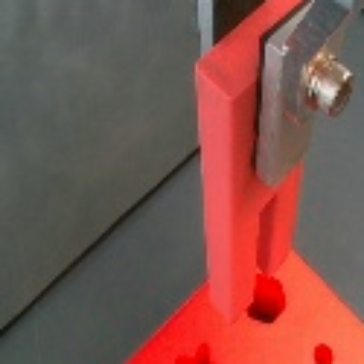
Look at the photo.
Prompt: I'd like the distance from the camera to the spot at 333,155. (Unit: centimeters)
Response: I'd say 49.3 centimeters.

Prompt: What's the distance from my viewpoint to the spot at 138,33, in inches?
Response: The camera is 18.5 inches from the spot at 138,33.

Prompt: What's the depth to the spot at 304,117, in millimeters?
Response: Somewhere near 119 millimeters.

